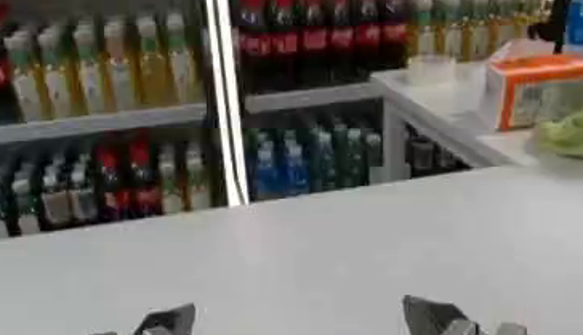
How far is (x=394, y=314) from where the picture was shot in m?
0.324

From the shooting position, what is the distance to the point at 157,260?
45.7 centimetres

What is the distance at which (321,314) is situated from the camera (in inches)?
13.53

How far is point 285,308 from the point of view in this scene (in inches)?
14.17

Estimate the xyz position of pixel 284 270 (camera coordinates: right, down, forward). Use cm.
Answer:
(-0.6, 7.7, 39.2)

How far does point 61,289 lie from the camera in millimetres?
470

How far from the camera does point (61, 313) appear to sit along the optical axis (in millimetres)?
440

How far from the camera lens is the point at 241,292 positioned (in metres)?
0.387

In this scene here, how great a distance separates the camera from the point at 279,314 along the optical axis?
35.6cm

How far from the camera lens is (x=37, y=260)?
526 mm
